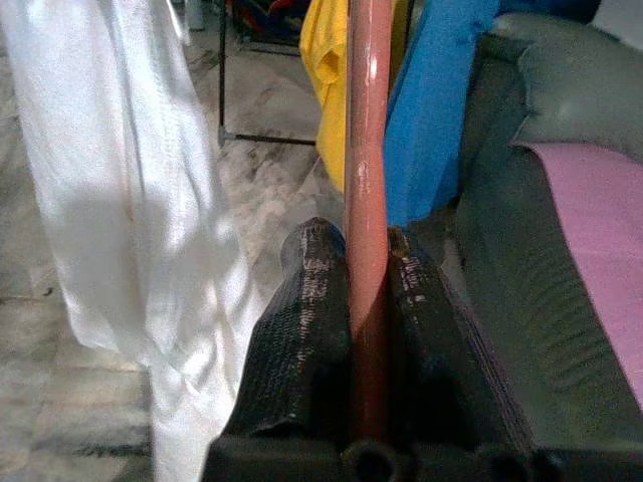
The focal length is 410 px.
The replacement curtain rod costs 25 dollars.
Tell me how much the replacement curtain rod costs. The replacement curtain rod costs 25 dollars.
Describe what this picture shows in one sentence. A gripper with dark, textured fingers is around a reddish pole, with white, yellow and blue cloths hanging nearby and a grey-green padded seat with a pink covering on the right.
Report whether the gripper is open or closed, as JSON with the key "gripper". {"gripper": "closed"}
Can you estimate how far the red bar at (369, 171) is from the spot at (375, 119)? 10 millimetres
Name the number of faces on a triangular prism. Five faces
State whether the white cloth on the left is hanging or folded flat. Hanging
